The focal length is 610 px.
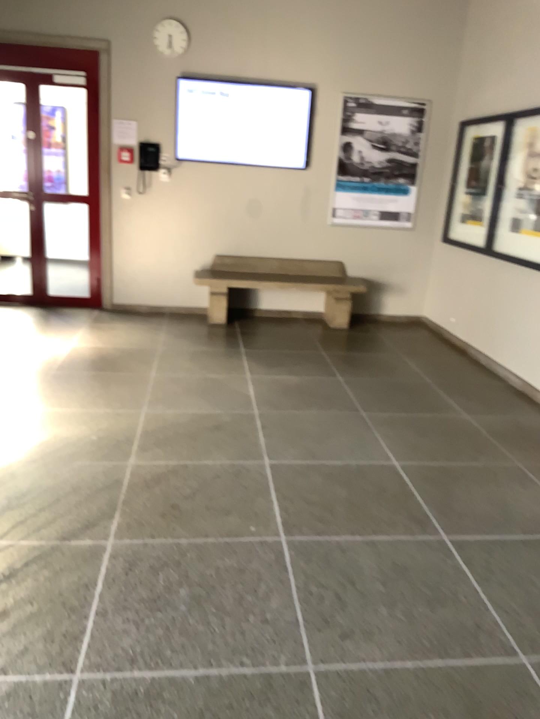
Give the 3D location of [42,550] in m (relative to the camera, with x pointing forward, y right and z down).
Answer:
(2.32, -0.88, 0.74)

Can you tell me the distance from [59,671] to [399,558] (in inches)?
51.0

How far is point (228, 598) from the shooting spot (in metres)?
2.12

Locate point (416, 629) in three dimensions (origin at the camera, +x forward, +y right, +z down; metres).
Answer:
(2.03, 0.49, 0.91)

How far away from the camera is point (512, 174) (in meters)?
4.75

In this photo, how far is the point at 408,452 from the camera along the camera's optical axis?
3.36 meters

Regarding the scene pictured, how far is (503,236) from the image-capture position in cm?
481

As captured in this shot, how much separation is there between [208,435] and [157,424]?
0.32 m

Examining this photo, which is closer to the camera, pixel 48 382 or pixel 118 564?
pixel 118 564

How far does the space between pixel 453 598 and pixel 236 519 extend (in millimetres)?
921

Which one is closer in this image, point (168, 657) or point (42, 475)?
point (168, 657)

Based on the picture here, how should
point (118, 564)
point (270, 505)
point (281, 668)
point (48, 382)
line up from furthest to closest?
1. point (48, 382)
2. point (270, 505)
3. point (118, 564)
4. point (281, 668)

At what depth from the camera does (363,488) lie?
293 cm

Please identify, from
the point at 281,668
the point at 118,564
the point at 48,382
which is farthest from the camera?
the point at 48,382

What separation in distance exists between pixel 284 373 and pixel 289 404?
618 millimetres

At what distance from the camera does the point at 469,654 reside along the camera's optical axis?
1937 millimetres

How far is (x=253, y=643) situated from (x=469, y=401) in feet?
9.17

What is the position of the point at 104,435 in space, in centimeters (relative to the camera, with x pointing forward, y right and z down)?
(331, -91, 43)

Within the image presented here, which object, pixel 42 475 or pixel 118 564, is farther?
pixel 42 475

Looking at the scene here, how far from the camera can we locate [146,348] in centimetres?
491

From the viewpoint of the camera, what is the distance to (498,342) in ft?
15.9

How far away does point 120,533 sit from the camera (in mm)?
2443

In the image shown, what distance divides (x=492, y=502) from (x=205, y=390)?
198 cm
